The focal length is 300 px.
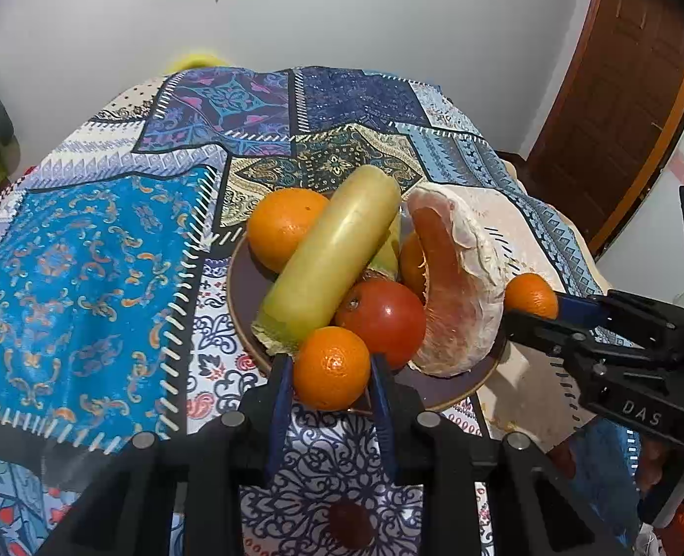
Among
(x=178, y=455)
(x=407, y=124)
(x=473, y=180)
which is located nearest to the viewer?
(x=178, y=455)

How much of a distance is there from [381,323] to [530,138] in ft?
7.65

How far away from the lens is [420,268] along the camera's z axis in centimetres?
17.1

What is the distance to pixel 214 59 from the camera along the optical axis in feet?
2.81

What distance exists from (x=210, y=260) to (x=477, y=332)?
0.596ft

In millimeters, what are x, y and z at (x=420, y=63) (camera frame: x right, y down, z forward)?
(379, -1022, 1146)

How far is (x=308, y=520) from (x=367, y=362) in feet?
0.30

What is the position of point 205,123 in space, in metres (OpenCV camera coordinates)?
(-0.162, -0.187, 0.304)

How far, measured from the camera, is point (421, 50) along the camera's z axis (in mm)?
1088

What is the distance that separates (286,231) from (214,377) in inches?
3.72

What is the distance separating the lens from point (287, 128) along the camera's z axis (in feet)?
1.19

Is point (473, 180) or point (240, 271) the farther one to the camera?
point (473, 180)

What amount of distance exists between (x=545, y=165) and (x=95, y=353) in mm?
2368

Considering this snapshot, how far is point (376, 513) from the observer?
0.399 feet

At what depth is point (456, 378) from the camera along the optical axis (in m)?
0.16

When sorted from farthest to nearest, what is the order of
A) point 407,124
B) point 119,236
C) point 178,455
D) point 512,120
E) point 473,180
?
1. point 512,120
2. point 407,124
3. point 473,180
4. point 119,236
5. point 178,455

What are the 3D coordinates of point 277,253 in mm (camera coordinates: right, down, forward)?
(-39, -15, 183)

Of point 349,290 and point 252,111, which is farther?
point 252,111

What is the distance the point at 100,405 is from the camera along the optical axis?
122 millimetres

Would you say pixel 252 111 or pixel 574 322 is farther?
pixel 252 111

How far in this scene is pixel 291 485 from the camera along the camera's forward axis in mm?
126

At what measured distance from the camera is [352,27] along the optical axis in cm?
93.0

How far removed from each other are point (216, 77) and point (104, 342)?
43.6cm
